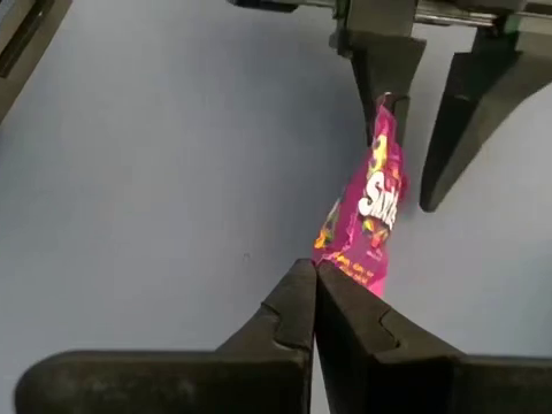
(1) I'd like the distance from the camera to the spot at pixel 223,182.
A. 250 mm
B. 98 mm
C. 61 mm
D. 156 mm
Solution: D.
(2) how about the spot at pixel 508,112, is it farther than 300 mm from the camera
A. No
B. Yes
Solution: A.
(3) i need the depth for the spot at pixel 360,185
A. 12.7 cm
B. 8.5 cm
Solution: A.
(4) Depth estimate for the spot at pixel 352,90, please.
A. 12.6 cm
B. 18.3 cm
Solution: B.
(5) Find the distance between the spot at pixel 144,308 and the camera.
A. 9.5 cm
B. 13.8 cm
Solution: B.
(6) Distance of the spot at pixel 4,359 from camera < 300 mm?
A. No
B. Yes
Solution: B.
